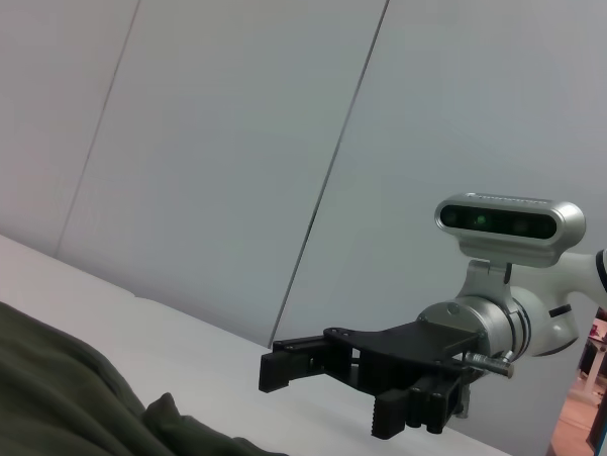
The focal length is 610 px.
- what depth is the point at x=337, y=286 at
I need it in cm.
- About 85.0 cm from the camera.
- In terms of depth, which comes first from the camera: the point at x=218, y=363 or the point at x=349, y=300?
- Pretty sure it's the point at x=218, y=363.
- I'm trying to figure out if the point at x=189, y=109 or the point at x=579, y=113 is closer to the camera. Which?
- The point at x=579, y=113 is nearer.
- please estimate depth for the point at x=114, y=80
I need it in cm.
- The camera is 96.0 cm from the point at x=114, y=80.
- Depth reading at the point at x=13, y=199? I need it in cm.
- Maybe 99.9 cm.
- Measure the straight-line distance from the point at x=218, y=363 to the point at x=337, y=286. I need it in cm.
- About 22.2 cm apart.
